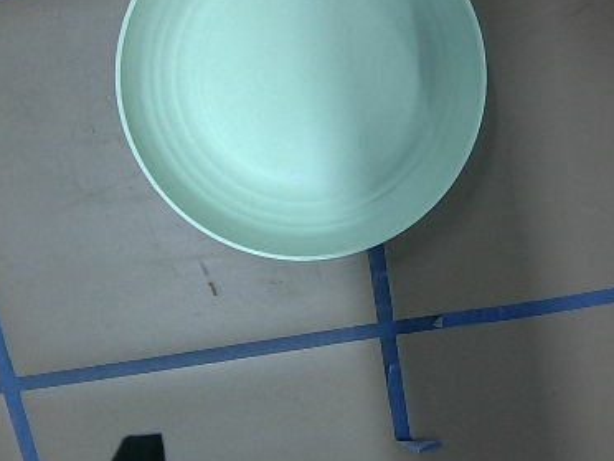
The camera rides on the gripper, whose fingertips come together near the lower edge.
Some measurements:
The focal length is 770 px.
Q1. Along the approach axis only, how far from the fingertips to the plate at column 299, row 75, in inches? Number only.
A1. 11.1

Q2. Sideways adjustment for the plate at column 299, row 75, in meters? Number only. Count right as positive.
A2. -0.034

